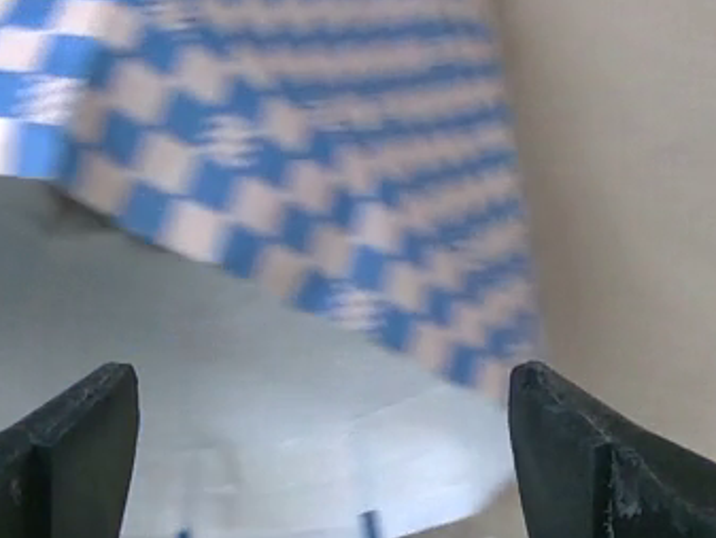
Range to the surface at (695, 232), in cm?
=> 34.2 centimeters
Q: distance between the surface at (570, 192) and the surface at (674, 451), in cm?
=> 27.6 centimeters
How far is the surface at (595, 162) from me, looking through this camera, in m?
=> 0.364 meters
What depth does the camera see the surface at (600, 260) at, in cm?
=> 35.9 centimeters
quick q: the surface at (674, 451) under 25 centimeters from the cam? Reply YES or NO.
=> YES
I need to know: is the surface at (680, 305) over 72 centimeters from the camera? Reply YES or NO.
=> NO
